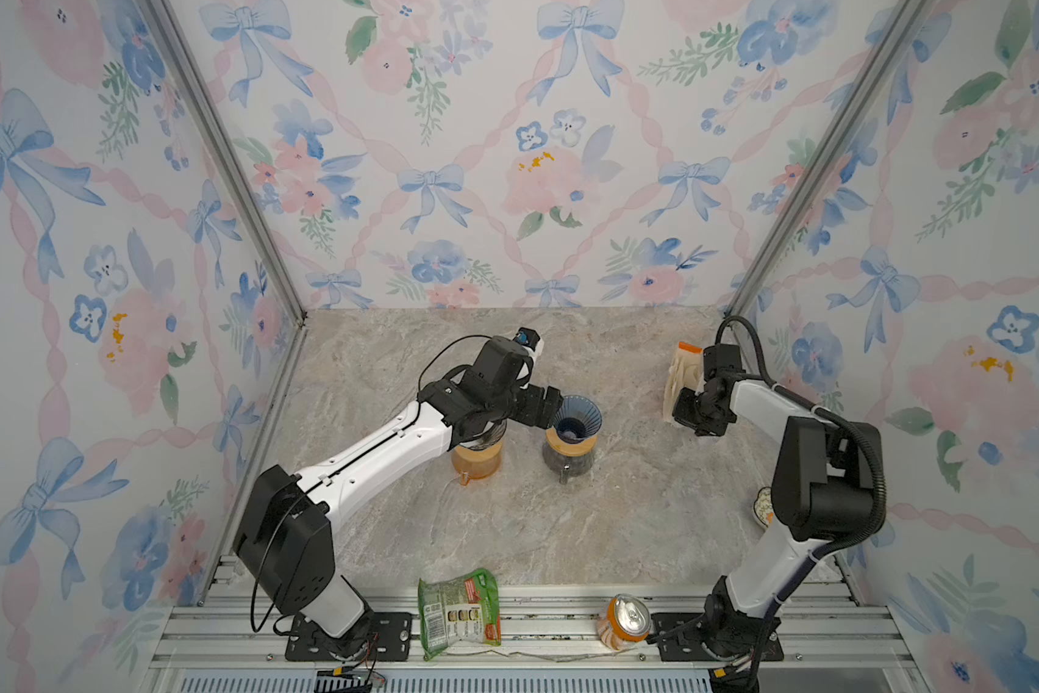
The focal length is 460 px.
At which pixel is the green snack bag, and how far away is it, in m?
(462, 609), 0.751 m
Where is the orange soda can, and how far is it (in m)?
(624, 612), 0.682 m
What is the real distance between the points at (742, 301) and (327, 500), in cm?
115.9
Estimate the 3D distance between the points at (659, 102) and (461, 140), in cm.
38.4
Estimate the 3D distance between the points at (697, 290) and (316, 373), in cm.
100.5
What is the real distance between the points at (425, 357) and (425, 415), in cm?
59.0
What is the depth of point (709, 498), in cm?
91.4
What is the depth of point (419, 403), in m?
0.562
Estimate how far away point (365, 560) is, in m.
0.832
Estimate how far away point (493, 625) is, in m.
0.759
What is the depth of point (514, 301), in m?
1.245
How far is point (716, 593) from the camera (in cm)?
69.6
